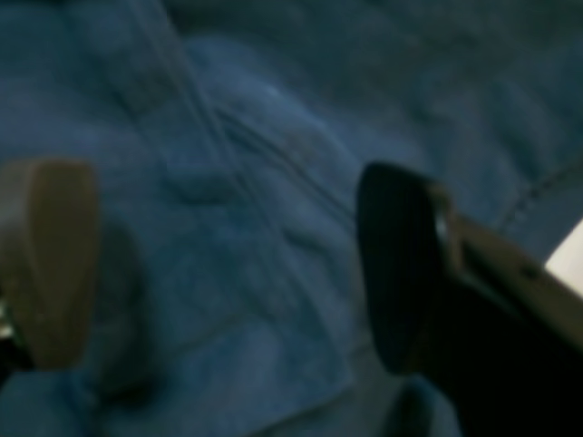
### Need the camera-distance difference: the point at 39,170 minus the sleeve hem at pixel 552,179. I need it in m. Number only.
-0.108

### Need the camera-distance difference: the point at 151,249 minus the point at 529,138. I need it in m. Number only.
-0.036

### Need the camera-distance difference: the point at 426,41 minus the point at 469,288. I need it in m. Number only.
0.083

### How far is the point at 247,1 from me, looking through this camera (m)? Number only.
0.139

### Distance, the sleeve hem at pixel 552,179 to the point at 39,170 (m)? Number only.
0.166

